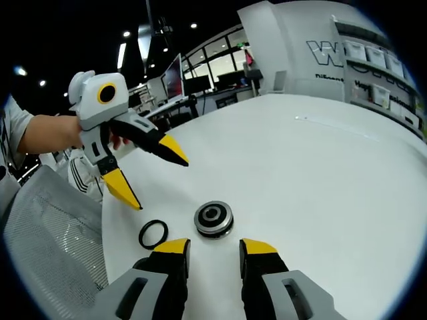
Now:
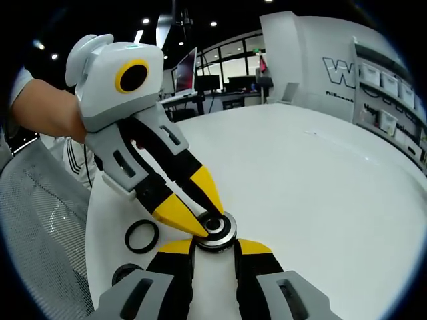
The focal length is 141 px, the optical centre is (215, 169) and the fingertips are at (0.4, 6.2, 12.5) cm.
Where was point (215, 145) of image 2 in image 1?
[210, 144]
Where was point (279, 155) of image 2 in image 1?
[271, 144]
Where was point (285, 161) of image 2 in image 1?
[277, 149]
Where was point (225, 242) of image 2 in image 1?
[222, 227]
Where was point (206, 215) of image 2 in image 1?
[204, 207]
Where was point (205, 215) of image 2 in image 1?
[203, 208]
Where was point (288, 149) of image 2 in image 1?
[280, 138]
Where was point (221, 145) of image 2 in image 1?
[216, 143]
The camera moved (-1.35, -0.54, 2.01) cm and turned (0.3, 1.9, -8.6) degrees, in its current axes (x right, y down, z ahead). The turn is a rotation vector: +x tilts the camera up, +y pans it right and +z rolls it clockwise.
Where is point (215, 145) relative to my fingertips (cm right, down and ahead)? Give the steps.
In image 1: (210, 144)
Lens distortion: small
With the camera's turn undone = (210, 144) rotated by (-0.3, -1.9, 8.6) degrees = (209, 144)
Parallax in x = 209 - 215 = -6 px, too small to triangulate
Depth ≈ 32.4 cm
Right of the camera ≈ 0.2 cm
Down from the camera ≈ -5.7 cm
From the fingertips = (right, down, depth) - fingertips = (0.2, -5.7, 32.4) - (0.4, 6.2, 12.5) = (-0.2, -11.9, 19.9) cm
Between the fingers? no
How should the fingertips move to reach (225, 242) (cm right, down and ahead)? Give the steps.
In image 1: (222, 227)
Lens distortion: too large to triangulate
Depth ≈ 11.1 cm
Right of the camera ≈ 0.9 cm
Down from the camera ≈ 6.3 cm
From the fingertips = (right, down, depth) - fingertips = (0.9, 6.3, 11.1) - (0.4, 6.2, 12.5) = (0.5, 0.1, -1.4) cm
Between the fingers? yes
